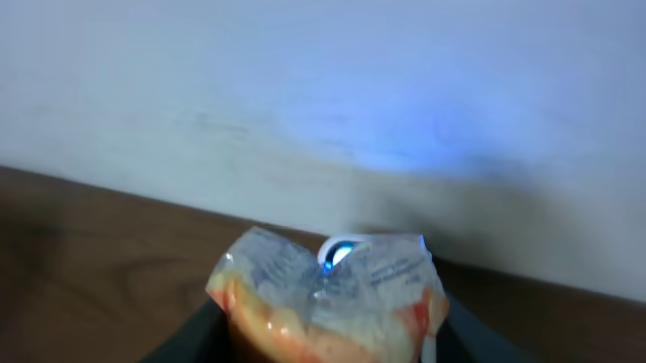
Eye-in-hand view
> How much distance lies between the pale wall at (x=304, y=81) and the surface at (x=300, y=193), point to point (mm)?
About 123 mm, straight-line.
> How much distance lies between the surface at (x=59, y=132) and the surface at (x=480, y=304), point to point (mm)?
About 502 mm, straight-line.
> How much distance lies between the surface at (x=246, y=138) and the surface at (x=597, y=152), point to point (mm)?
About 238 mm, straight-line.
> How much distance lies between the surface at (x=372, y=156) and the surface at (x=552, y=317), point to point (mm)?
About 215 mm, straight-line.
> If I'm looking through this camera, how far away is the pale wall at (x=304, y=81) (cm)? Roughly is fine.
Its depth is about 21 cm.
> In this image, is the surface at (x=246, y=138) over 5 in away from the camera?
Yes.
